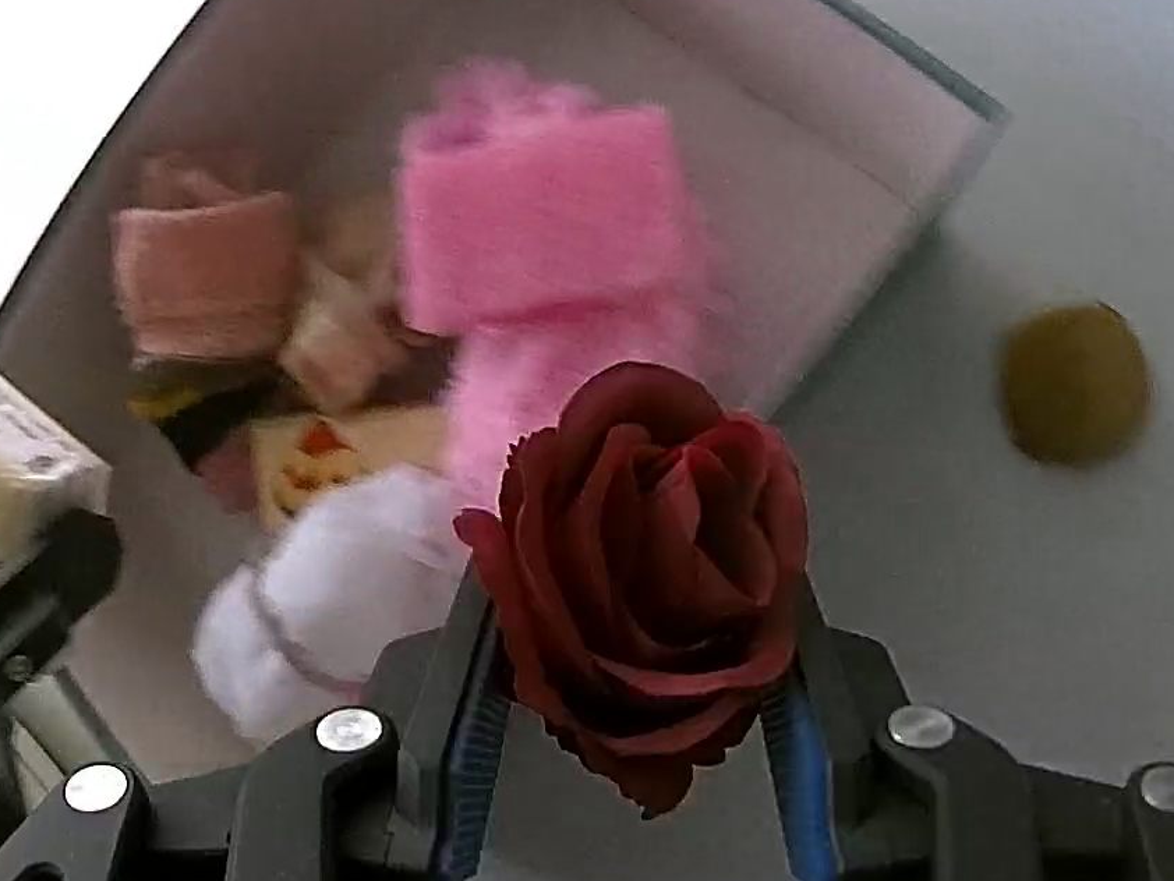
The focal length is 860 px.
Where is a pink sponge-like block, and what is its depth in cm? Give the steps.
Location: (523, 215)
Endpoints: (400, 232), (687, 196)
Span in pixels = sqrt((687 - 400)^2 + (232 - 196)^2) = 289 px
Real span ≈ 6.7 cm
Distance from the camera = focal length * real span / span in pixels = 860 * 6.7 / 289 = 19.9 cm
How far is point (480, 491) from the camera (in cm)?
20.2
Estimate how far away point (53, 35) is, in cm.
106.9
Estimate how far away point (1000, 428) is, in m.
0.24
